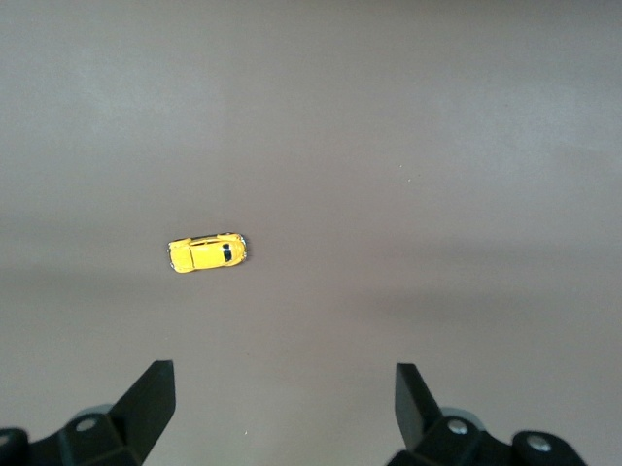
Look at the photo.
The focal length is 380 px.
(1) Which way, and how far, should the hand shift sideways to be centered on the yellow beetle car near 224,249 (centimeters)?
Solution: From here, 10.8 centimeters to the left.
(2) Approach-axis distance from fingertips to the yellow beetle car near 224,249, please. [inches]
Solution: The yellow beetle car near 224,249 is 14.0 inches ahead.
